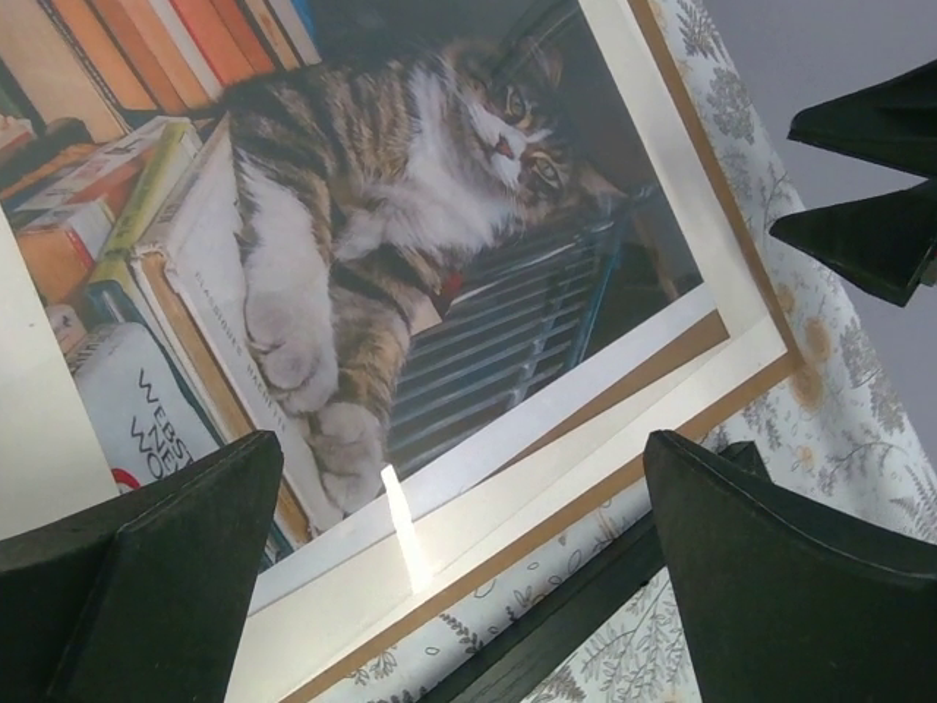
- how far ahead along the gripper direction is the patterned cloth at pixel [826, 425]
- about 13.8cm
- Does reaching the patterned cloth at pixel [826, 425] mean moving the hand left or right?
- right
